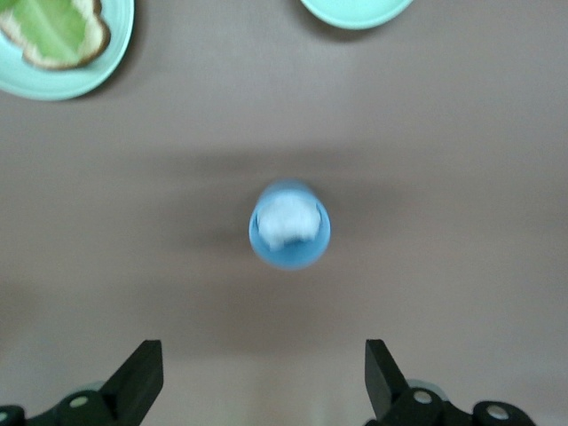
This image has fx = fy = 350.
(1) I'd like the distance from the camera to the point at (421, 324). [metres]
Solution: Roughly 0.507 metres from the viewpoint.
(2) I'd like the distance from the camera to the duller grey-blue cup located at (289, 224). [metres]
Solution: Roughly 0.385 metres from the viewpoint.
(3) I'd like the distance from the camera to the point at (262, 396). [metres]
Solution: Roughly 0.544 metres from the viewpoint.
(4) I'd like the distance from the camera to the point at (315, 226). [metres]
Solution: Roughly 0.387 metres from the viewpoint.
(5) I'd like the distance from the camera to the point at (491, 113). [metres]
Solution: Roughly 0.405 metres from the viewpoint.
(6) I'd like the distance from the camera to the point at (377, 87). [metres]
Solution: Roughly 0.390 metres from the viewpoint.
